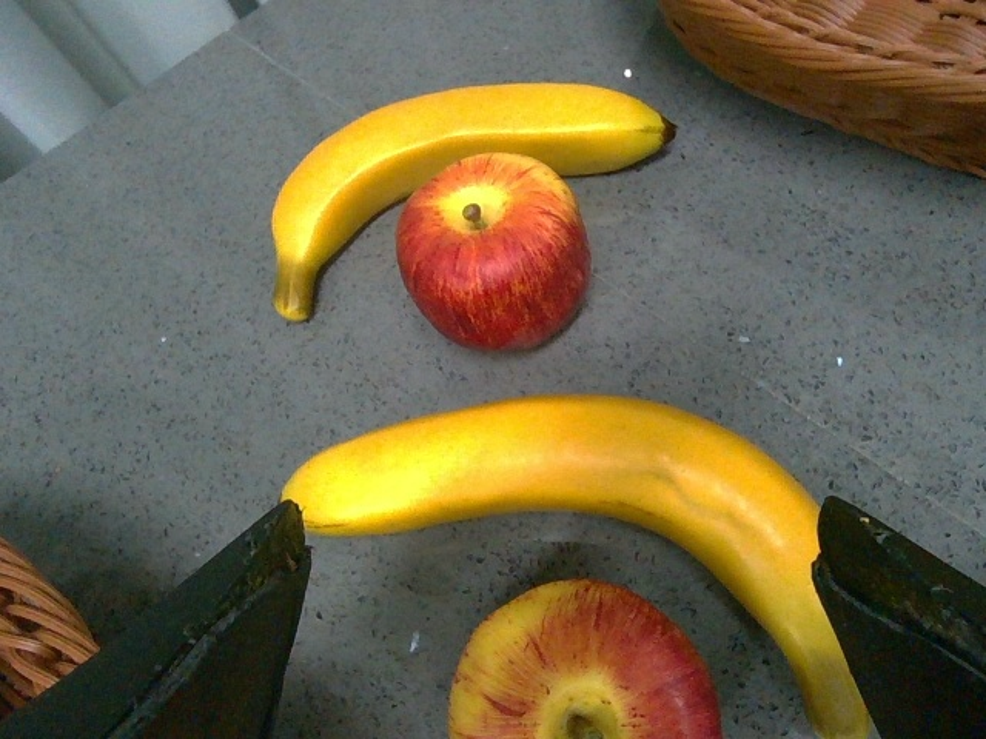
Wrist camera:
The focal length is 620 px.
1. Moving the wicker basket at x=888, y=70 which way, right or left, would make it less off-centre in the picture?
left
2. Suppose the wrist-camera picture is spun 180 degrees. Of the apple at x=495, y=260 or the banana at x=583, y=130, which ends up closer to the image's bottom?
the banana
